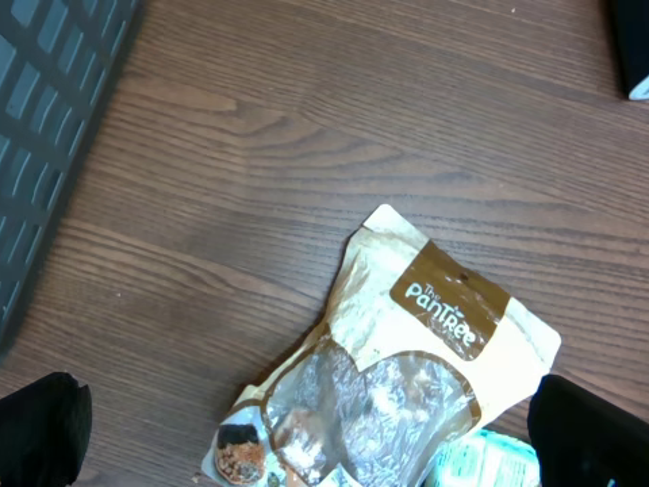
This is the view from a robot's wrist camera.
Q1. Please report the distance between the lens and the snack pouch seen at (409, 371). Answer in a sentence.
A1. It's 28.8 centimetres away.

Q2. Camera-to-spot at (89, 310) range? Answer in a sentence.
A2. It's roughly 30.6 centimetres from the lens.

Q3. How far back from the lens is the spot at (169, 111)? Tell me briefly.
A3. Approximately 32.7 centimetres.

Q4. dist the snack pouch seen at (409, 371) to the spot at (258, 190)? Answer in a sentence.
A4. I'd say 16.5 centimetres.

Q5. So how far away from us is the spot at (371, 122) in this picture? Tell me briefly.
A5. 34.2 centimetres, roughly.

